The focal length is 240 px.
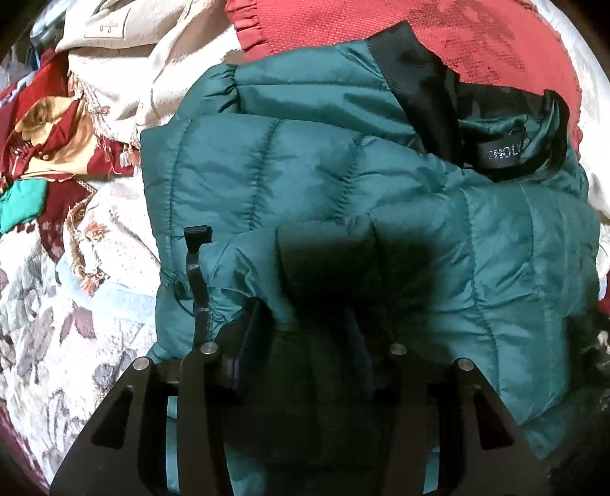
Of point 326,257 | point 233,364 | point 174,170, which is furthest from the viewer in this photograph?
point 174,170

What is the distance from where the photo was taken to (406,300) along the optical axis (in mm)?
112

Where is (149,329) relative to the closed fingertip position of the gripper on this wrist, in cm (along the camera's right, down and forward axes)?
(-12.7, 3.0, 2.8)

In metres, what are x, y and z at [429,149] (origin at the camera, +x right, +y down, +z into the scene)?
(0.074, -0.059, 0.113)

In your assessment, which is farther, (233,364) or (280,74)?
(280,74)

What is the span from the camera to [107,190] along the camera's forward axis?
0.192 meters

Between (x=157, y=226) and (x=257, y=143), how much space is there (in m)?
0.084

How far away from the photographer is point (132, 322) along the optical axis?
156 millimetres

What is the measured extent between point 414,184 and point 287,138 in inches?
2.68

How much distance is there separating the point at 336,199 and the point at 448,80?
98 millimetres

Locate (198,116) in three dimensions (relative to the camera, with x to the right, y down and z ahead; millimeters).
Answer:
(-67, -86, 122)

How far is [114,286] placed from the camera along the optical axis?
160 mm

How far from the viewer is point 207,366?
6.4 cm

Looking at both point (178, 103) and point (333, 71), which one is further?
point (178, 103)

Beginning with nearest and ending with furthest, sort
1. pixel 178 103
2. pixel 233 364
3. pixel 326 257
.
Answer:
pixel 233 364
pixel 326 257
pixel 178 103

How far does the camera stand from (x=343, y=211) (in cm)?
11.1

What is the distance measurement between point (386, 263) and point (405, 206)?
0.028 meters

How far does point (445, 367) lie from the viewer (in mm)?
64

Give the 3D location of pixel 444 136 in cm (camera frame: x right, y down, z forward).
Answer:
(8.1, -6.5, 10.6)

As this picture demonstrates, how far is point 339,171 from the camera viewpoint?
109mm

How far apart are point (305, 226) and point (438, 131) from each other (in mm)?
95

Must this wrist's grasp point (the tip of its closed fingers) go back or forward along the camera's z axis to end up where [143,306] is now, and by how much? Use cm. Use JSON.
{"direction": "forward", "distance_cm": 3.1}

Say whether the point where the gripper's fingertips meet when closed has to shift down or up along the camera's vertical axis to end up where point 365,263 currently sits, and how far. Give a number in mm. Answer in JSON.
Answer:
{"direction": "up", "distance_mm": 29}

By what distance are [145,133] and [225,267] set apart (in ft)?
0.407

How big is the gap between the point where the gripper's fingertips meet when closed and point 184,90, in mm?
230

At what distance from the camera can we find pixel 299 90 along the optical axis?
107 millimetres

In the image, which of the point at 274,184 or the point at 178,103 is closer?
the point at 274,184
